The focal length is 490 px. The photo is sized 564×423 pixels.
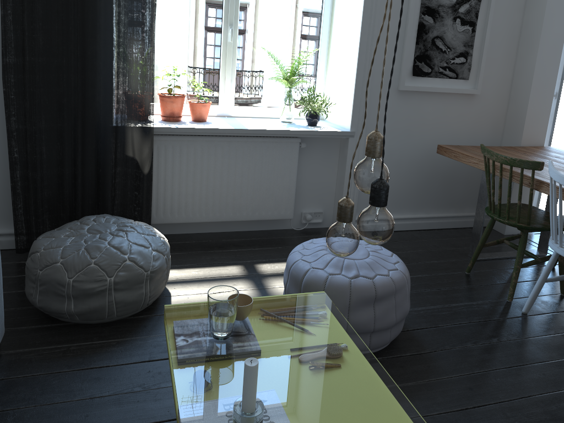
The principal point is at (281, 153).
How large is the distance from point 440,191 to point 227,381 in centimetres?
816

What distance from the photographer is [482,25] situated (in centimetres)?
356

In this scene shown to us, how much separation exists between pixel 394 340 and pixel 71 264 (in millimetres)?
1510

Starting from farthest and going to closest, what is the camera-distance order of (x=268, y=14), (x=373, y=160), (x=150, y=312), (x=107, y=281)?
(x=268, y=14)
(x=150, y=312)
(x=107, y=281)
(x=373, y=160)

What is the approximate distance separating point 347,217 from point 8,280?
2248 mm

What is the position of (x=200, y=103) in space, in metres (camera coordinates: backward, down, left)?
(-3.23, -0.33, 0.55)

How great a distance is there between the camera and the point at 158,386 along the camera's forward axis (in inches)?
73.0

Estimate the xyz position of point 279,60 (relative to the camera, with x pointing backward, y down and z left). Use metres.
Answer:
(-3.66, -0.71, 0.02)

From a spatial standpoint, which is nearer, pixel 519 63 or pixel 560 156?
pixel 560 156

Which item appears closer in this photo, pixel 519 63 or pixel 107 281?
pixel 107 281

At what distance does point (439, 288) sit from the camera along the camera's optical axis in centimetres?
283

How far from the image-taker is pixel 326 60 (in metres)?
3.77

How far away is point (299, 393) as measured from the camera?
31.6 ft

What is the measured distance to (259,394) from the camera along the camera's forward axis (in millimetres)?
9903

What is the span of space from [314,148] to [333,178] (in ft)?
0.93

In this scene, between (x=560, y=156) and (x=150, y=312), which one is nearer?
(x=150, y=312)

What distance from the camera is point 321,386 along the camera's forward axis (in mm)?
9469

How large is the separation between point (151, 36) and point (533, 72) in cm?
270

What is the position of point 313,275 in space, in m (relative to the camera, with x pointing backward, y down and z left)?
(-2.13, 0.53, -0.14)

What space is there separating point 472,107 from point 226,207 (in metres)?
2.00

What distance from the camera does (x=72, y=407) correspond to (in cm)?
172

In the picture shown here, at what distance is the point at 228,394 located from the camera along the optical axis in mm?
10086

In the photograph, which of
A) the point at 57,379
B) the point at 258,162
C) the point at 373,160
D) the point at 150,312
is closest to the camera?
the point at 373,160
